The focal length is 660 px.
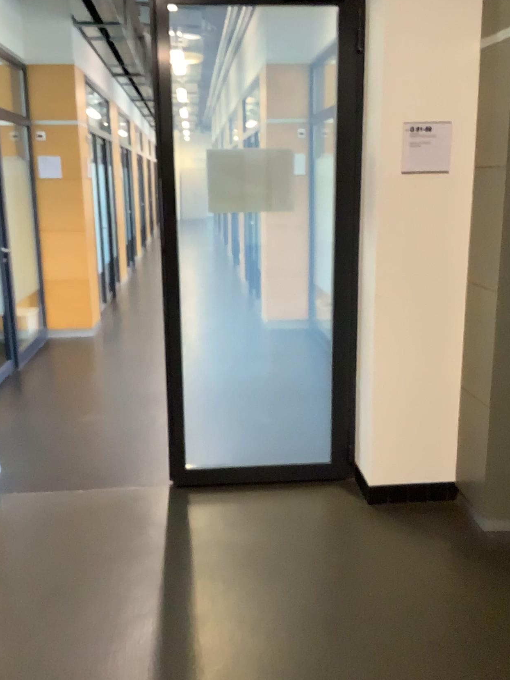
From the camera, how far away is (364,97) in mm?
3006

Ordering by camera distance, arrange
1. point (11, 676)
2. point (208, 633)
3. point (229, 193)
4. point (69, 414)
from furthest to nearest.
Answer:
point (69, 414), point (229, 193), point (208, 633), point (11, 676)

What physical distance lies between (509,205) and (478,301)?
41cm

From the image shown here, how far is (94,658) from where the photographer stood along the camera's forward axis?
224 cm

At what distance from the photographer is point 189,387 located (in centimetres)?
337

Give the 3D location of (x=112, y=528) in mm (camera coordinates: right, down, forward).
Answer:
(-650, 861, 3046)

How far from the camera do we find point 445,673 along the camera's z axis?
218 cm

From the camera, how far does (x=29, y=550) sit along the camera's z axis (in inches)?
113

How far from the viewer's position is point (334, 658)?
2.25 metres

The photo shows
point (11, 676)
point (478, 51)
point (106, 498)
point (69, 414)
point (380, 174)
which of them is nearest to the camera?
point (11, 676)

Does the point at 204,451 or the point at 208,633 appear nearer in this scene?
the point at 208,633

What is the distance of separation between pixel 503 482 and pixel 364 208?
1379 mm

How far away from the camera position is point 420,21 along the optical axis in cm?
276

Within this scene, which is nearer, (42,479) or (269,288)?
(269,288)

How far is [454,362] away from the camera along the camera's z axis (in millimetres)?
3162

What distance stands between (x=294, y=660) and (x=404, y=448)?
1.29 meters

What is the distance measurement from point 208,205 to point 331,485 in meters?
1.56

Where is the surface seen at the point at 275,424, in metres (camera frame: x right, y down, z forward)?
(0.11, 0.44, 3.50)

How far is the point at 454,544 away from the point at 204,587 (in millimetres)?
1098

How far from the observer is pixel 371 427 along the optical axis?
3.19 m

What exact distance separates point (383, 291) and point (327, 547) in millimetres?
1147

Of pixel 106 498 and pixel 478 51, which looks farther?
pixel 106 498

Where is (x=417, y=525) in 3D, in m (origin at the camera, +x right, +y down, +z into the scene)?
(0.74, 0.84, 3.06)
